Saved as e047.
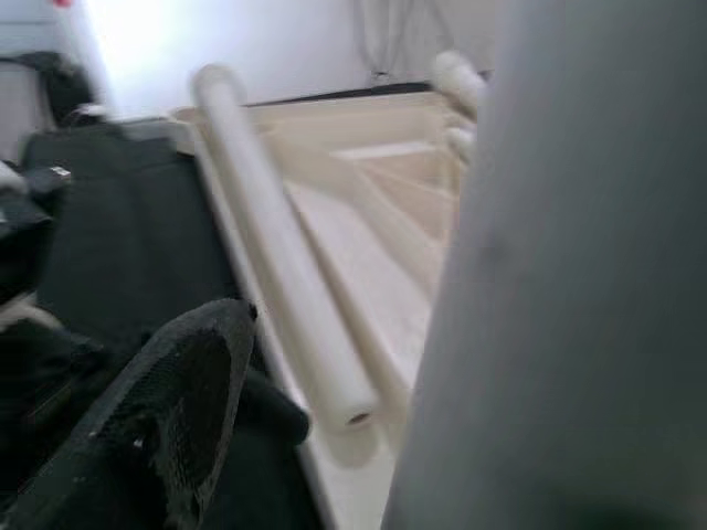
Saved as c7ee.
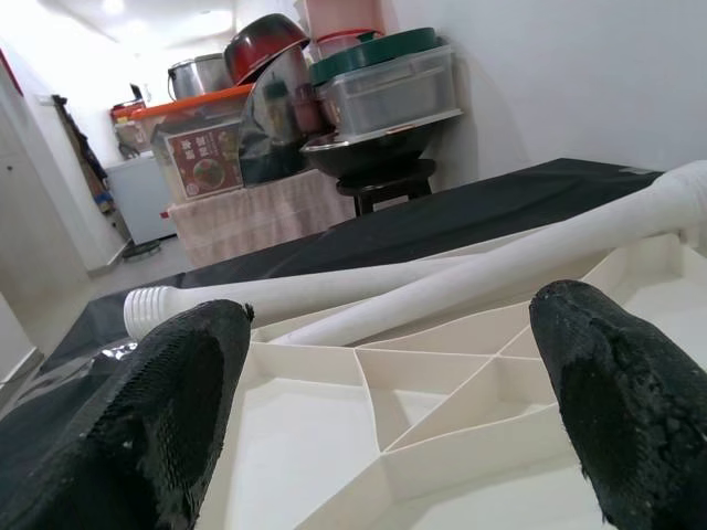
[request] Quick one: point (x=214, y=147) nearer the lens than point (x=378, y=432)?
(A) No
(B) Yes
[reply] A
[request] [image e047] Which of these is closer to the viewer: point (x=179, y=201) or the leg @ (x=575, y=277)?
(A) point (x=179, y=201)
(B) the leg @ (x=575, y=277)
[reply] B
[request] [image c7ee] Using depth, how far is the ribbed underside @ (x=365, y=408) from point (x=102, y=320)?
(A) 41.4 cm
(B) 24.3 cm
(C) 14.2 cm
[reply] A
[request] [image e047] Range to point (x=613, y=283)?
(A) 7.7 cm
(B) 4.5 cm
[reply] B
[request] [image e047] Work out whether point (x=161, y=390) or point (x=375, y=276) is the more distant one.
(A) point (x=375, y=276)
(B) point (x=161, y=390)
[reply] A
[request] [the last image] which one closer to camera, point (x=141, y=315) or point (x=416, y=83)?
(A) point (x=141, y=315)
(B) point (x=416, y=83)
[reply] A
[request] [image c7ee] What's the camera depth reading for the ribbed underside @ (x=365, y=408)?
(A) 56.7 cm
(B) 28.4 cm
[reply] B
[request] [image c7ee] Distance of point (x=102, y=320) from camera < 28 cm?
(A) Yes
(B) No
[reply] B
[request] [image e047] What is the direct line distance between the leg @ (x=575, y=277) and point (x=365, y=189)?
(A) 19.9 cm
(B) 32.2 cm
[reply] B
